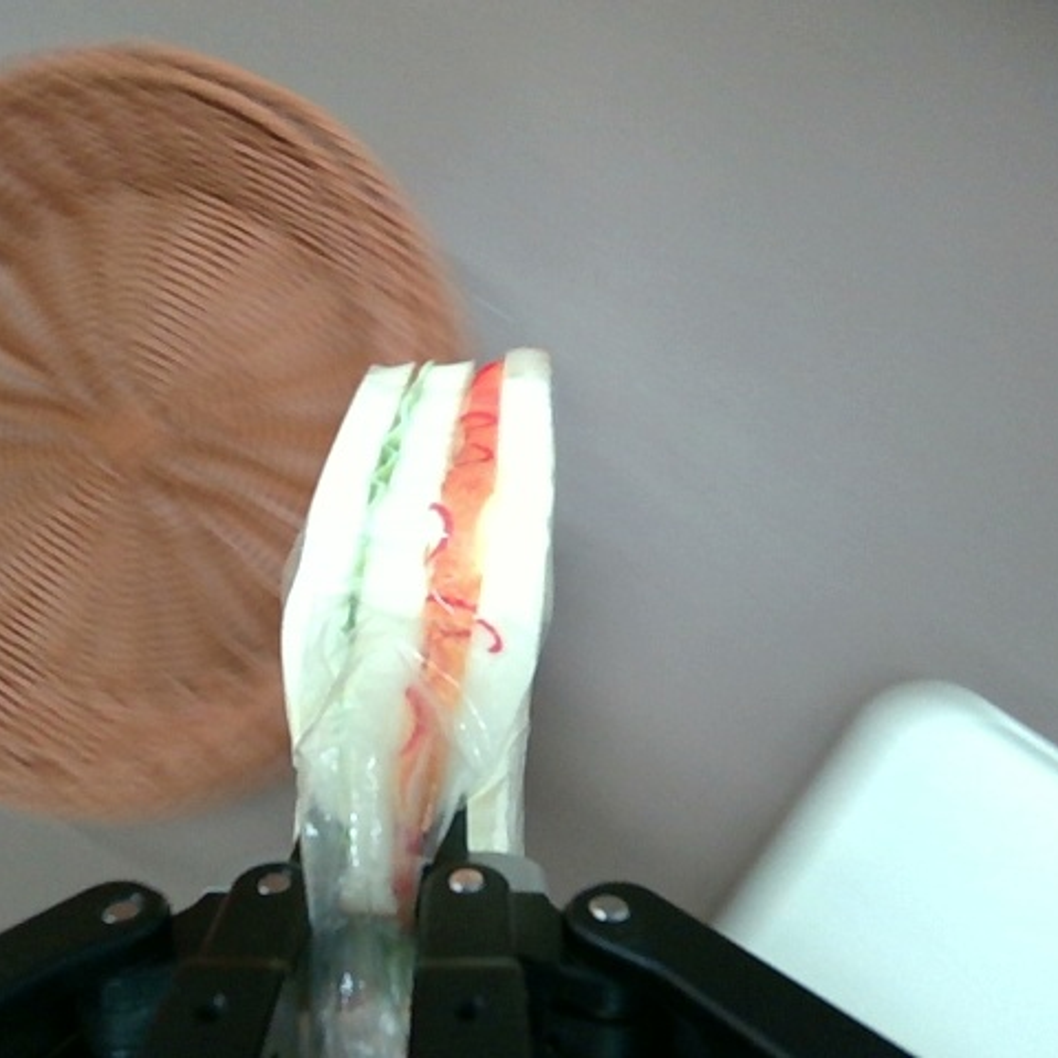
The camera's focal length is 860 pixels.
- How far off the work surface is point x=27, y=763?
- 5 cm
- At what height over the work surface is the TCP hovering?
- 20 cm
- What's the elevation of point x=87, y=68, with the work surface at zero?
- 6 cm
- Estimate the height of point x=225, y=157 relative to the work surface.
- 4 cm
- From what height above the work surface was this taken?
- 36 cm
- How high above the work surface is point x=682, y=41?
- 0 cm
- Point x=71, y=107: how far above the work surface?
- 5 cm
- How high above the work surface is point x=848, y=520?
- 0 cm
